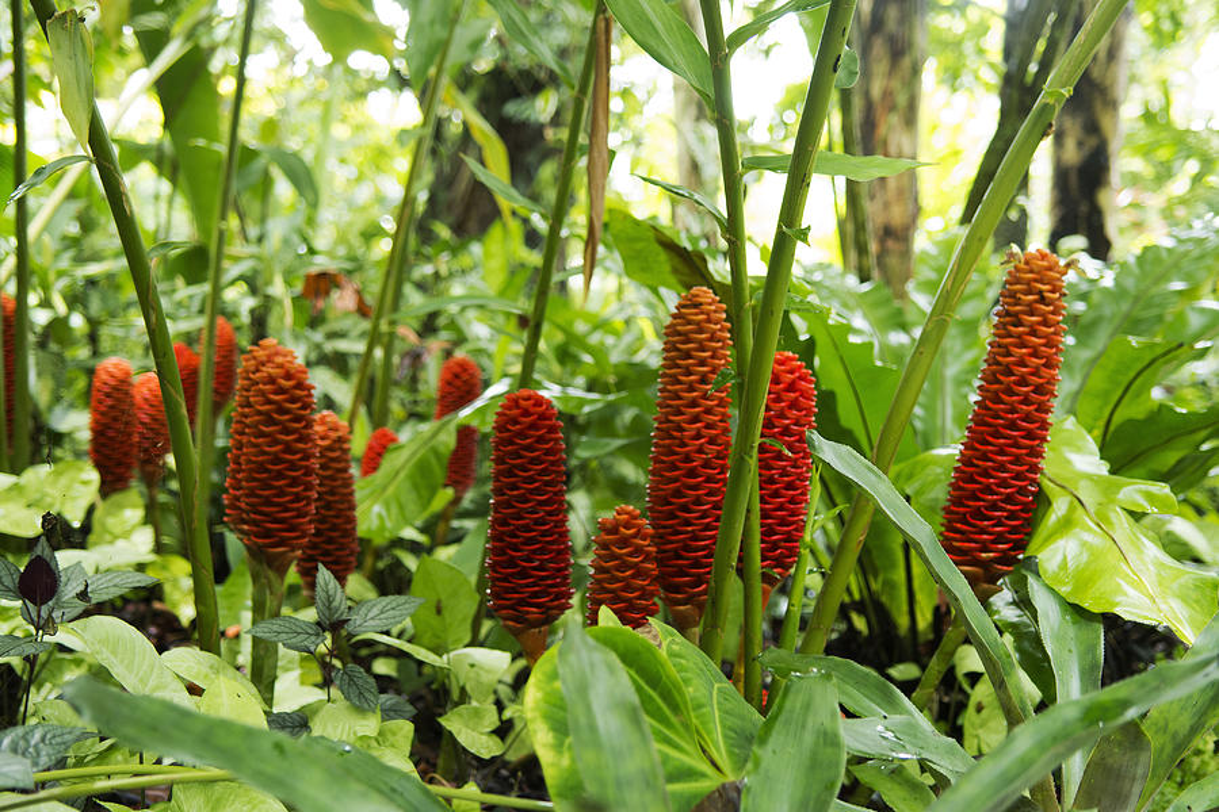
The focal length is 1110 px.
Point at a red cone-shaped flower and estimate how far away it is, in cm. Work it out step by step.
Location: (1008, 424)
Edges: (975, 589), (1043, 251)
Span in the image = sqrt((1043 - 975)**2 + (589 - 251)**2) = 345 px
True span ~ 25.4 cm
Depth = focal length * true span / span in the image = 1110 * 25.4 / 345 = 81.7 cm
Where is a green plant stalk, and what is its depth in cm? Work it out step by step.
Location: (260, 612)
Edges: (256, 551), (268, 707)
Span in the image = sqrt((268 - 256)**2 + (707 - 551)**2) = 156 px
True span ~ 12.2 cm
Depth = focal length * true span / span in the image = 1110 * 12.2 / 156 = 86.8 cm
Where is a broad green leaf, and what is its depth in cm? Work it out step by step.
Location: (931, 562)
Edges: (814, 432), (1031, 713)
Span in the image = sqrt((1031 - 814)**2 + (713 - 432)**2) = 355 px
True span ~ 22.1 cm
Depth = focal length * true span / span in the image = 1110 * 22.1 / 355 = 69.1 cm
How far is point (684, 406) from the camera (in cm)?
78.8
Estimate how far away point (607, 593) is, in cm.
77.4
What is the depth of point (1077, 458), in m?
0.896
